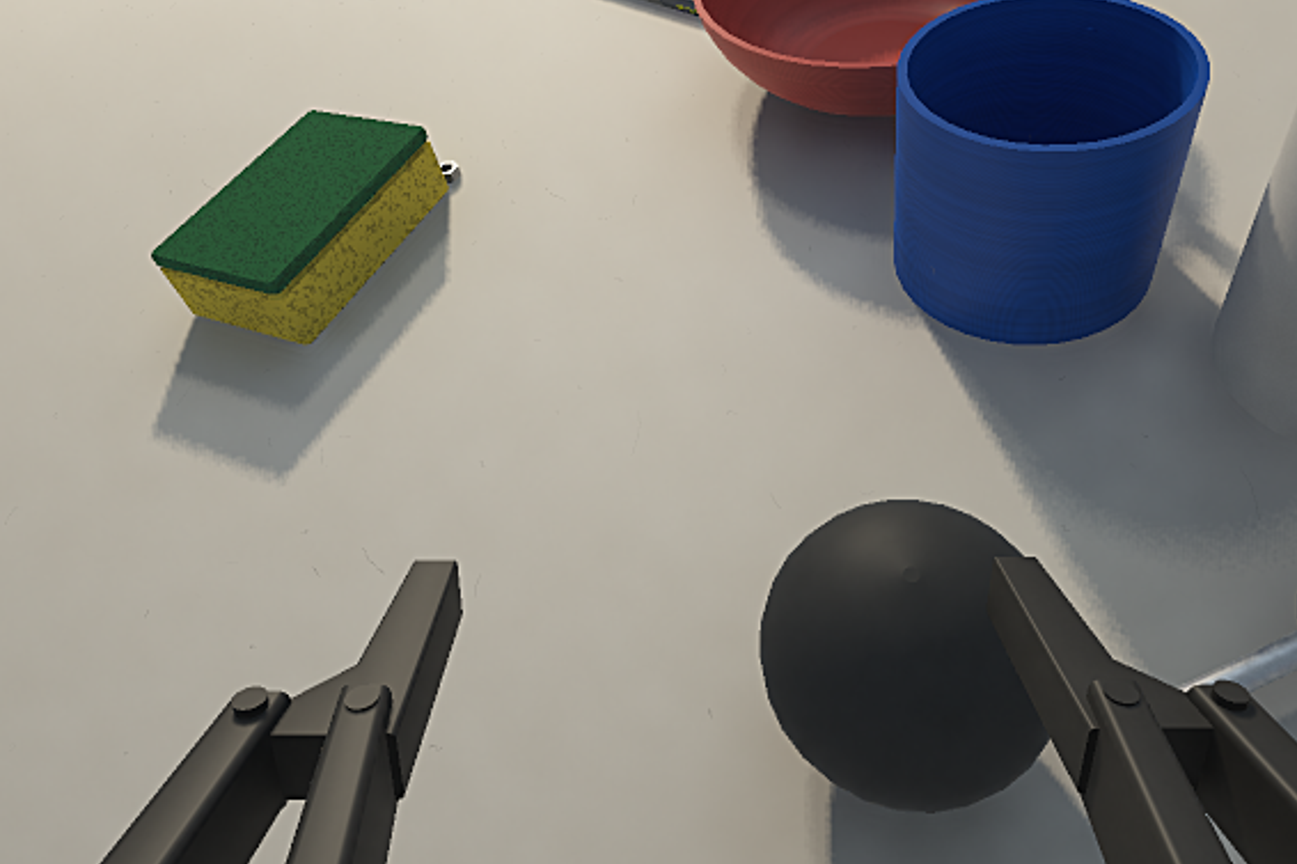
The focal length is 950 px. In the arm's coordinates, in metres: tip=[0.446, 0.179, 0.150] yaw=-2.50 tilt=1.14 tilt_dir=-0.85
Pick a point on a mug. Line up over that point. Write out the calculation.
Mug: pixel (1041, 207)
Where the gripper would land if lowered vertically: (768, 771)
Error right in the image ≈ 0.093 m
Error up in the image ≈ 0.131 m
Image right, in the arm's axes = (cos(yaw), sin(yaw)) = (cos(-2.50), sin(-2.50)) = (-0.801, -0.598)
Image up, in the arm's axes = (-sin(yaw), cos(yaw)) = (0.598, -0.801)
Move = error right * image right + error up * image up = 0.093 * (-0.801, -0.598) + 0.131 * (0.598, -0.801) = (0.004, -0.161) m
Target = tip + move = (0.446, 0.179) + (0.004, -0.161) = (0.450, 0.018) m
Length of the move = sqrt(0.004^2 + (-0.161)^2) = 0.161 m
Already lined up (within 0.02 m)? 0.161 >= 0.02, so no
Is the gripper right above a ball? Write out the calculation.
Ball: pixel (899, 658)
Where the gripper would land if lowered vertically: (768, 771)
Error right in the image ≈ 0.031 m
Error up in the image ≈ -0.002 m
Image right, in the arm's axes = (cos(yaw), sin(yaw)) = (cos(-2.50), sin(-2.50)) = (-0.801, -0.598)
Image up, in the arm's axes = (-sin(yaw), cos(yaw)) = (0.598, -0.801)
Move = error right * image right + error up * image up = 0.031 * (-0.801, -0.598) + (-0.002) * (0.598, -0.801) = (-0.026, -0.017) m
Target = tip + move = (0.446, 0.179) + (-0.026, -0.017) = (0.420, 0.162) m
Length of the move = sqrt((-0.026)^2 + (-0.017)^2) = 0.031 m
Lined up (within 0.02 m)? 0.031 >= 0.02, so no
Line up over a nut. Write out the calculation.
Nut: pixel (450, 170)
Where the gripper would land if lowered vertically: (768, 771)
Error right in the image ≈ -0.122 m
Error up in the image ≈ 0.265 m
Image right, in the arm's axes = (cos(yaw), sin(yaw)) = (cos(-2.50), sin(-2.50)) = (-0.801, -0.598)
Image up, in the arm's axes = (-sin(yaw), cos(yaw)) = (0.598, -0.801)
Move = error right * image right + error up * image up = -0.122 * (-0.801, -0.598) + 0.265 * (0.598, -0.801) = (0.256, -0.139) m
Target = tip + move = (0.446, 0.179) + (0.256, -0.139) = (0.702, 0.040) m
Length of the move = sqrt(0.256^2 + (-0.139)^2) = 0.291 m
Already lined up (within 0.02 m)? 0.291 >= 0.02, so no
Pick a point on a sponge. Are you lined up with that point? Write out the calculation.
Sponge: pixel (303, 225)
Where the gripper would land if lowered vertically: (768, 771)
Error right in the image ≈ -0.160 m
Error up in the image ≈ 0.200 m
Image right, in the arm's axes = (cos(yaw), sin(yaw)) = (cos(-2.50), sin(-2.50)) = (-0.801, -0.598)
Image up, in the arm's axes = (-sin(yaw), cos(yaw)) = (0.598, -0.801)
Move = error right * image right + error up * image up = -0.160 * (-0.801, -0.598) + 0.200 * (0.598, -0.801) = (0.248, -0.065) m
Target = tip + move = (0.446, 0.179) + (0.248, -0.065) = (0.694, 0.114) m
Length of the move = sqrt(0.248^2 + (-0.065)^2) = 0.256 m
Lined up (within 0.02 m)? 0.256 >= 0.02, so no
